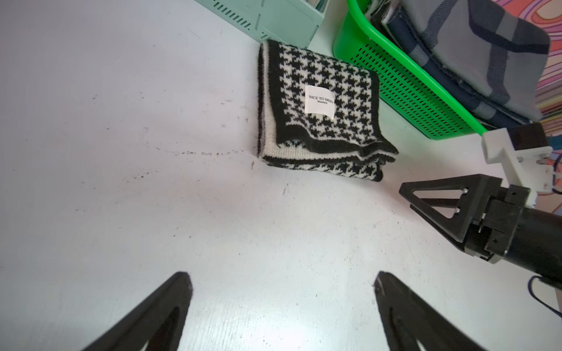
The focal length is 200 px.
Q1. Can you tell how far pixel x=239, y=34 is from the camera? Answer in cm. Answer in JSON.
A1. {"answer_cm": 31.4}

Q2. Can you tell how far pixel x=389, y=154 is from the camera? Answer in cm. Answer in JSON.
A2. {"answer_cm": 27.6}

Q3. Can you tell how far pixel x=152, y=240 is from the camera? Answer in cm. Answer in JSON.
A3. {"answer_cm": 21.0}

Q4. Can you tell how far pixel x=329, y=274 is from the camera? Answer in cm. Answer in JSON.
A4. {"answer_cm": 27.2}

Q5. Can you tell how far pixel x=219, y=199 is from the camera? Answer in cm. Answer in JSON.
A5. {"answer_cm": 24.4}

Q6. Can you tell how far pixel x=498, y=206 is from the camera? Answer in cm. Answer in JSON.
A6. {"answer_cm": 19.5}

